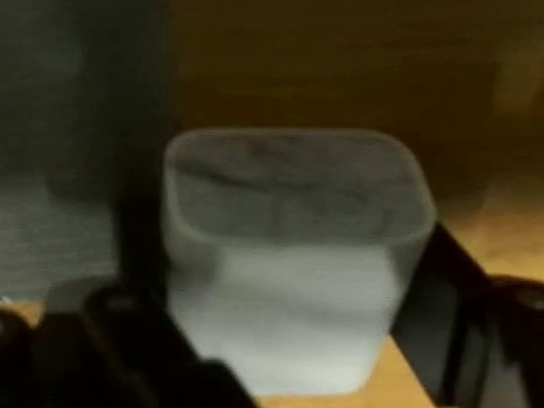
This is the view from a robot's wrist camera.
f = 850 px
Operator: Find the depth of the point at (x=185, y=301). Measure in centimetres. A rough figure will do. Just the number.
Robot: 15
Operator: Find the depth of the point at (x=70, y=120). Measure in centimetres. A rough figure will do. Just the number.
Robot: 14
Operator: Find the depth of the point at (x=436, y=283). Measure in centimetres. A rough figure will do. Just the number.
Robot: 15
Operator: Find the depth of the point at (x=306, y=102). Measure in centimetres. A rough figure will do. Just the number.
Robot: 15
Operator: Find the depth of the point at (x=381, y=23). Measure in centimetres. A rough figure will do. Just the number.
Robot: 14
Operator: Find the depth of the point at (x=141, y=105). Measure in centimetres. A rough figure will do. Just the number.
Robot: 14
